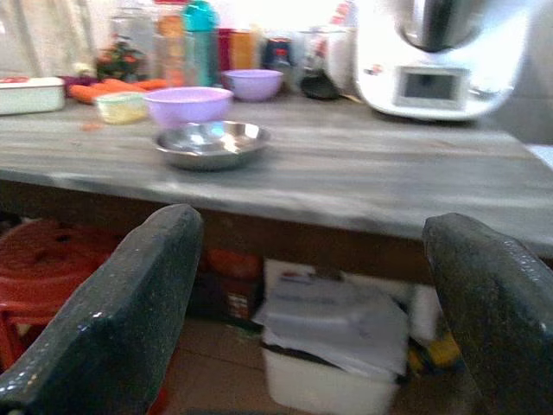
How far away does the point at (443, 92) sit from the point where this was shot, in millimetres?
Approx. 622 millimetres
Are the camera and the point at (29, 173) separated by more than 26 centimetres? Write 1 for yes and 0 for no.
1
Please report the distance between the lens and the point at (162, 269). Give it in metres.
Approx. 0.072 metres
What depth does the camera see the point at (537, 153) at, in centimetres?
Approx. 51.5 centimetres
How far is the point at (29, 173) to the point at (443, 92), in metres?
Approx. 0.655 metres
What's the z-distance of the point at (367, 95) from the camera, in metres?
Approx. 0.664 metres
